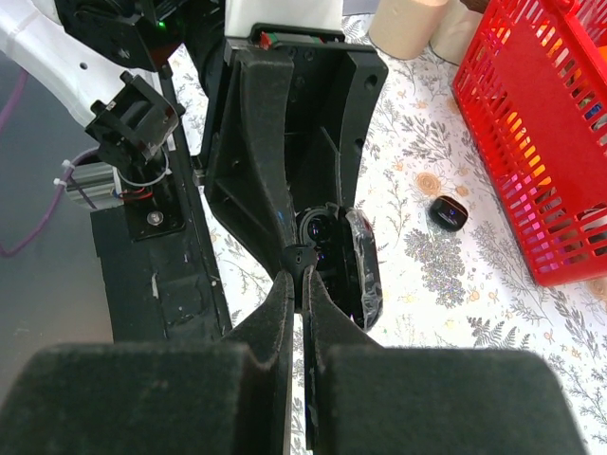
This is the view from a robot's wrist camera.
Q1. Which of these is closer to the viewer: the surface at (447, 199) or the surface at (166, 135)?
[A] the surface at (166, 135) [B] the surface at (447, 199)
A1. [A]

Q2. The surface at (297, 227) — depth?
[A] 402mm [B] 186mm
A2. [B]

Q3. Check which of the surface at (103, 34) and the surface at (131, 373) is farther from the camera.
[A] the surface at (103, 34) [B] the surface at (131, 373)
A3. [A]

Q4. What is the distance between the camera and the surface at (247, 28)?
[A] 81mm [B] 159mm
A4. [B]

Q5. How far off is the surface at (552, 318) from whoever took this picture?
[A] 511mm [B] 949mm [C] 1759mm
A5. [A]

